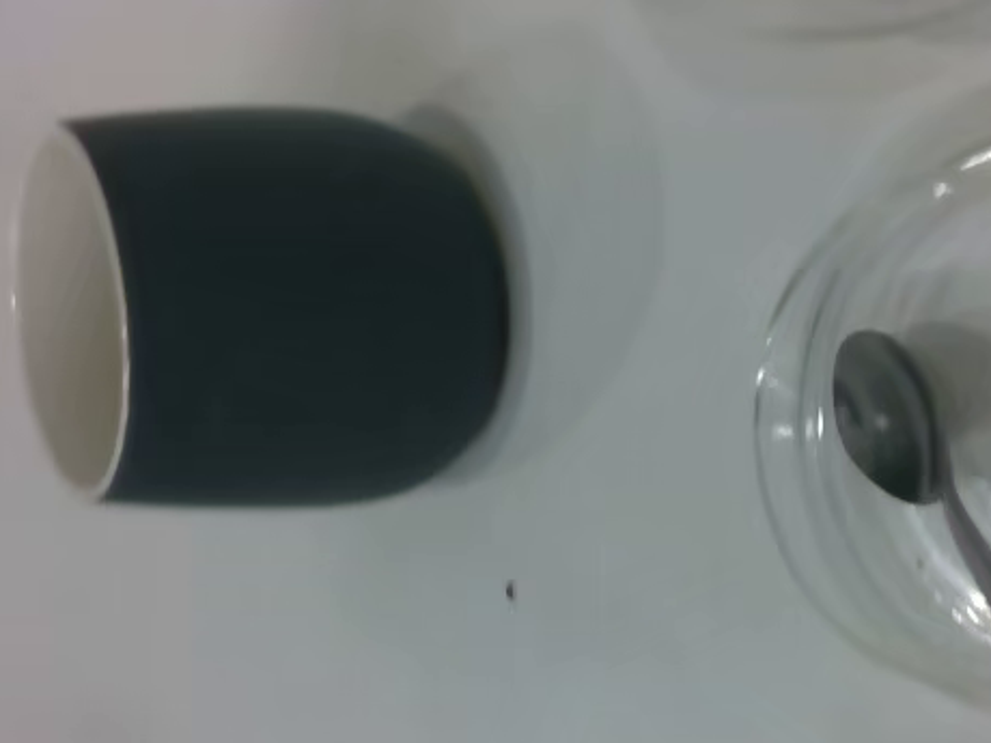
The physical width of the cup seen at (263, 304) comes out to 114 mm.
